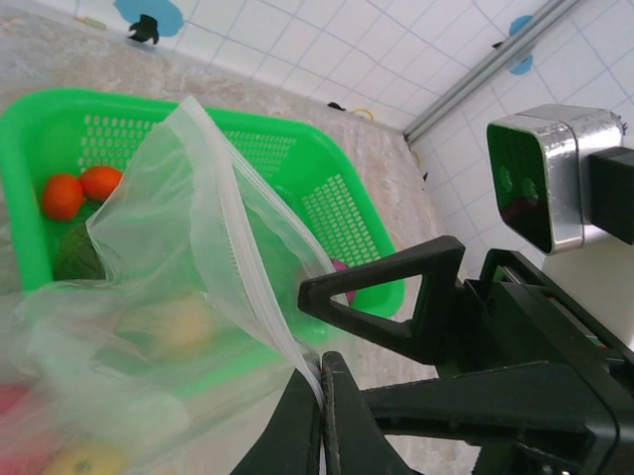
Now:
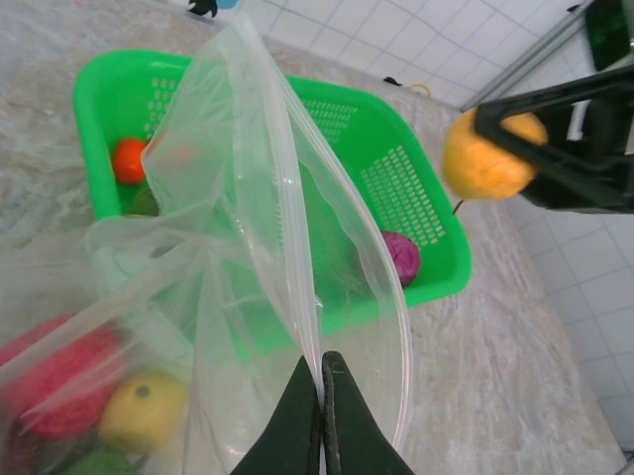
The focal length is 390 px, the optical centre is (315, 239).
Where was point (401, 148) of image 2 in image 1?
[339, 177]
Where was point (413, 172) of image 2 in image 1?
[351, 200]
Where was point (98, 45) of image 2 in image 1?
[29, 74]
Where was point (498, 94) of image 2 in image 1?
[436, 119]
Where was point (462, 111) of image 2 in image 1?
[403, 134]
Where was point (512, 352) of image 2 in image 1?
hidden
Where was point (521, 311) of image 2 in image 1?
hidden
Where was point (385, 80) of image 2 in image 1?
[329, 105]
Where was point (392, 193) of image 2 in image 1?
[332, 219]
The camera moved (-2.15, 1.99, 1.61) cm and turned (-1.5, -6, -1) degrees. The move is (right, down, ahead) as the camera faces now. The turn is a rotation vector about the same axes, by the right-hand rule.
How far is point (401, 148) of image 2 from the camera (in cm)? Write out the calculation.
In image 1: (339, 177)
Lens distortion: small
Without the rotation = (339, 177) rotated by (1.5, 6, 1) degrees = (382, 166)
Parallax in x = 382 - 401 = -19 px
Pixels from centre = 382 - 315 = 67 px
Depth = (focal length * move right - pixels from centre * move ahead) / parallax = (390 * (-2.15) - 67 * 1.61) / (-19) = (-838.5 - 107.87) / (-19) = -946.37 / (-19) = 49.8 cm
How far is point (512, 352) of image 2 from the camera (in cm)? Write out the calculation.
In image 1: hidden, so can't triangulate
Depth: about 56.4 cm
